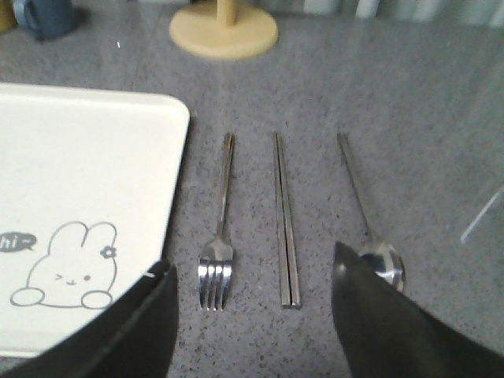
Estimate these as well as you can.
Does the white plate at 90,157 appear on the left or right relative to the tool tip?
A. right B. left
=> B. left
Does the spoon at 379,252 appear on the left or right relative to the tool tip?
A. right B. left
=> A. right
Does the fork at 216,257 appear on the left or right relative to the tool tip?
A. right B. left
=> B. left
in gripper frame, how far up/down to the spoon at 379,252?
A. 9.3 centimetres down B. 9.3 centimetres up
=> A. 9.3 centimetres down
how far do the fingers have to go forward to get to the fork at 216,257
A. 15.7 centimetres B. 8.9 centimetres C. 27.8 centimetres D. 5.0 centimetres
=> A. 15.7 centimetres
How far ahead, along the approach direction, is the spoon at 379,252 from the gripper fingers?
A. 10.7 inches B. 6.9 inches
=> B. 6.9 inches
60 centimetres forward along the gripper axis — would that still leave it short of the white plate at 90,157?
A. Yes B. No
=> B. No
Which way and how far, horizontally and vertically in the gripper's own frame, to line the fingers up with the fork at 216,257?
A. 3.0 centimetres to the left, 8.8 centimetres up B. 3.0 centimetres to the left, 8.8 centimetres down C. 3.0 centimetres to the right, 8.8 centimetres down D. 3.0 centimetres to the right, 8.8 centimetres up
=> B. 3.0 centimetres to the left, 8.8 centimetres down
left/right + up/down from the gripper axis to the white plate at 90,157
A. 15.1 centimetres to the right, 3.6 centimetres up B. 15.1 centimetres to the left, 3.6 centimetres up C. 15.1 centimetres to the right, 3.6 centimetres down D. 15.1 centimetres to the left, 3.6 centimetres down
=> D. 15.1 centimetres to the left, 3.6 centimetres down
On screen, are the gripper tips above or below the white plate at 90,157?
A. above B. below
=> B. below
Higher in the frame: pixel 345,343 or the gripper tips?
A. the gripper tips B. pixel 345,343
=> A. the gripper tips
